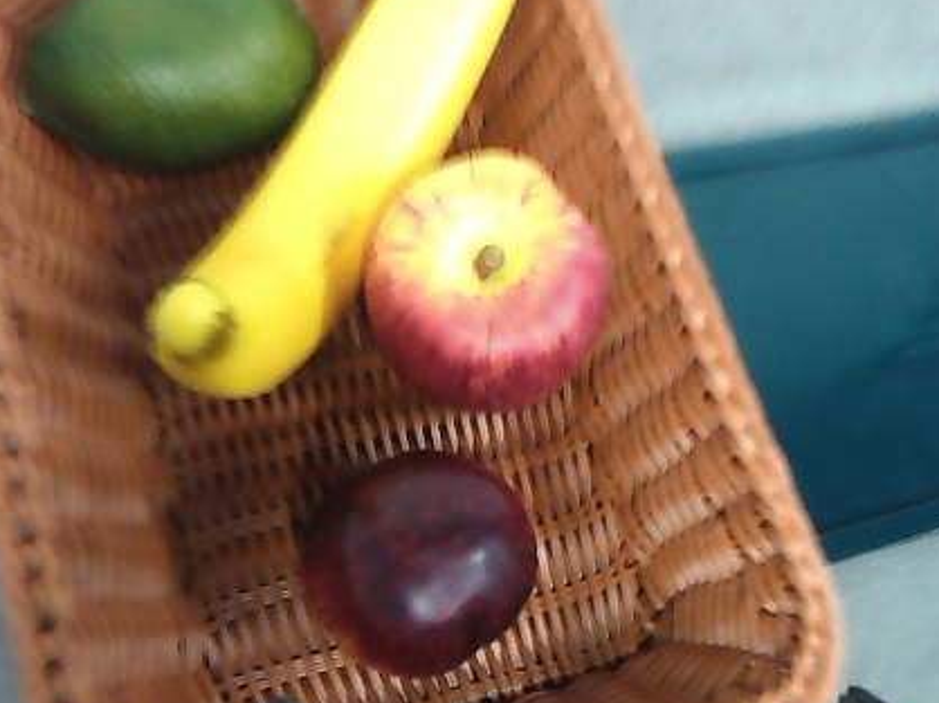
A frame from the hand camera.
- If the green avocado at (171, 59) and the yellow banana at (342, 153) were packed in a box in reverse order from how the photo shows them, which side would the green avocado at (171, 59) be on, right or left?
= right
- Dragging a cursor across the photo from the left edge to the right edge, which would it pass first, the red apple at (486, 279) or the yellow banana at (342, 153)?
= the yellow banana
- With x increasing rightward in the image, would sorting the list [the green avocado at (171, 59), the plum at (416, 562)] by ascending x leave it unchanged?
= yes
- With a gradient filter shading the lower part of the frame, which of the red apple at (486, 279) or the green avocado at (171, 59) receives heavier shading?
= the red apple
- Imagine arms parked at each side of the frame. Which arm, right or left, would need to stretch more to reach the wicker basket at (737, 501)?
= left
